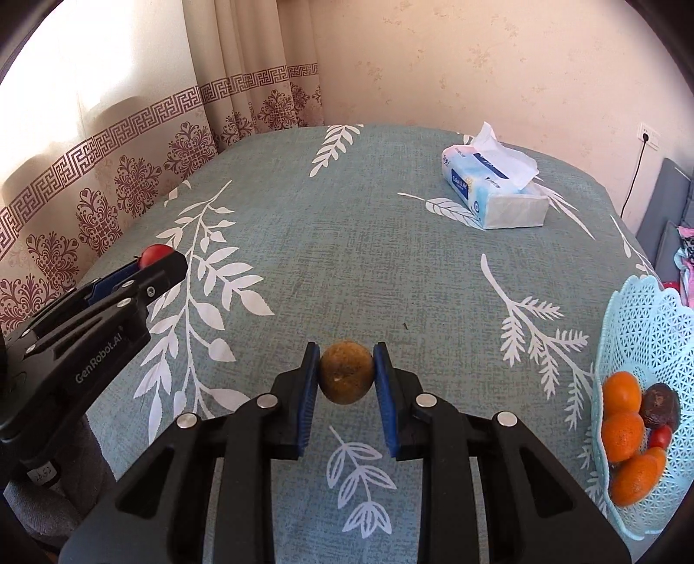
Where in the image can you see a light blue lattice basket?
(646, 330)

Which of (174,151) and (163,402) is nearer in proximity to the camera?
(163,402)

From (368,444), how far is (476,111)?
1096 mm

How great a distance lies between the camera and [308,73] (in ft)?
2.53

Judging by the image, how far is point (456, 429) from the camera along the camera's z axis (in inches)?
2.38

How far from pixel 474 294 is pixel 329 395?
15.0 cm

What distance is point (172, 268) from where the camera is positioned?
0.13 m

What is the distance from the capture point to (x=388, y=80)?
2.572 feet

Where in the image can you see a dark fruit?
(660, 404)

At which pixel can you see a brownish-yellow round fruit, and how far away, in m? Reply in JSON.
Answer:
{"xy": [347, 372], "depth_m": 0.106}

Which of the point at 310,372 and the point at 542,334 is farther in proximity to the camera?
the point at 542,334

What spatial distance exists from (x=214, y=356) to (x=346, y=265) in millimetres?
136

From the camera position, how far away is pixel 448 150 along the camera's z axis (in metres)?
0.29

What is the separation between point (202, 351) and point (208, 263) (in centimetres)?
10.4

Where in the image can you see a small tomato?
[660, 436]

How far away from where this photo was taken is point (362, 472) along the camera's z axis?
0.13m

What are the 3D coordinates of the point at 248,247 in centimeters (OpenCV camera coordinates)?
(-9.9, -3.9, 26.6)

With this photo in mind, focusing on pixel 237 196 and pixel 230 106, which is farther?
pixel 230 106

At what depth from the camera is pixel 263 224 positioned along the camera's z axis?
285 millimetres

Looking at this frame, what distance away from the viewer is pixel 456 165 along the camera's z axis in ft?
0.90

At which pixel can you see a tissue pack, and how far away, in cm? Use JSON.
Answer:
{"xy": [495, 191], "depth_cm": 22.0}

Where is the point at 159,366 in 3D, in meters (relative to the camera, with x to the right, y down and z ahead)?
(-0.156, 0.069, 0.179)
